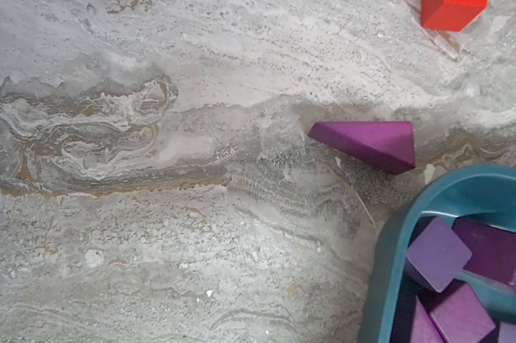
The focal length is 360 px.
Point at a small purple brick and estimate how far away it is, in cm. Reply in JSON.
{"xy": [438, 255], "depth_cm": 20.1}
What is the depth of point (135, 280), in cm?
21.2
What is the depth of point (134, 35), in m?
0.226
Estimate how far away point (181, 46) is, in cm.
22.9
